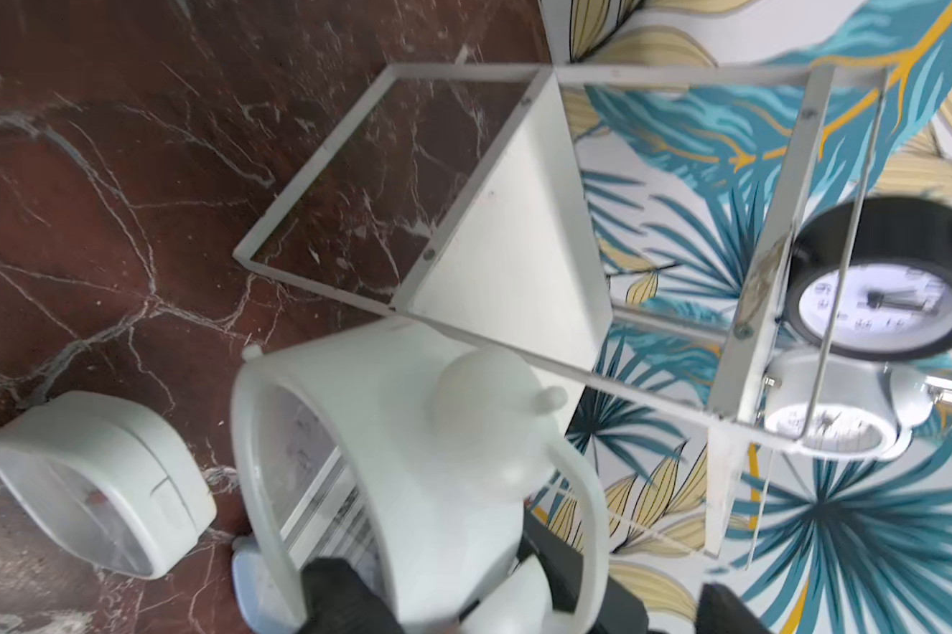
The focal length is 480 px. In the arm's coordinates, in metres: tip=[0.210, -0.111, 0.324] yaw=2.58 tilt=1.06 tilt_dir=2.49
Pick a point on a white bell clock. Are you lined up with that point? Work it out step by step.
White bell clock: pixel (423, 441)
Spot straight below the gripper: (418, 542)
Offset right in the picture: about 0.014 m
Offset up in the picture: about 0.014 m
Picture right, in the arm's axes = (cos(yaw), sin(yaw)) = (cos(2.58), sin(2.58)) = (-0.846, 0.533)
Picture up, in the arm's axes = (-sin(yaw), cos(yaw)) = (-0.533, -0.846)
Move = offset right * picture right + offset up * picture up = 0.014 * (-0.846, 0.533) + 0.014 * (-0.533, -0.846) = (-0.019, -0.004) m
Target = tip + move = (0.210, -0.111) + (-0.019, -0.004) = (0.191, -0.115) m
Length of the move = sqrt((-0.019)^2 + (-0.004)^2) = 0.019 m
Lined up (within 0.02 m)? 0.019 < 0.02, so yes
